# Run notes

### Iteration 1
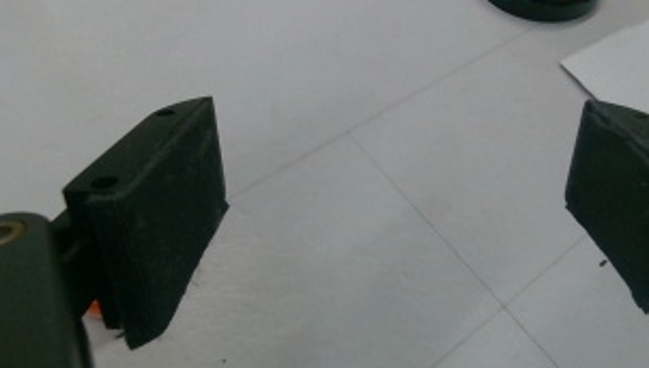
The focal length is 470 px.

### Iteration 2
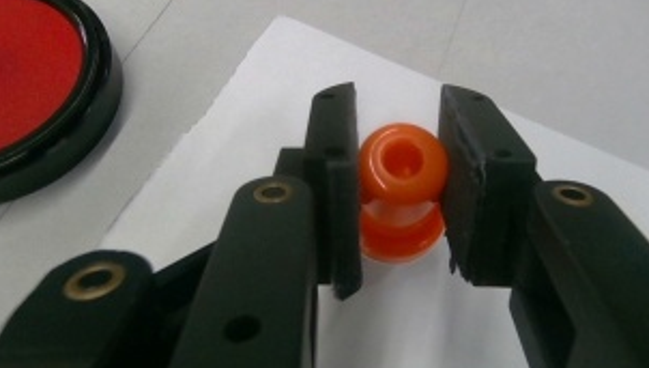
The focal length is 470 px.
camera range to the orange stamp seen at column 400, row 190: 3.8 inches.
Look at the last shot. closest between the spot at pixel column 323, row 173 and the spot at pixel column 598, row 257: The spot at pixel column 598, row 257.
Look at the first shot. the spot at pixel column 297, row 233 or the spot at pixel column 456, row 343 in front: The spot at pixel column 456, row 343.
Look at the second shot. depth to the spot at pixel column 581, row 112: 5.8 inches.
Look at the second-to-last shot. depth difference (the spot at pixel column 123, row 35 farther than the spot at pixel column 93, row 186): 6.2 inches.
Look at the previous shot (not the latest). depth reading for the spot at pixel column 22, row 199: 7.3 inches.
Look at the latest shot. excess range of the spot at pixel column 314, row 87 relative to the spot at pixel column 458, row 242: 2.3 inches.
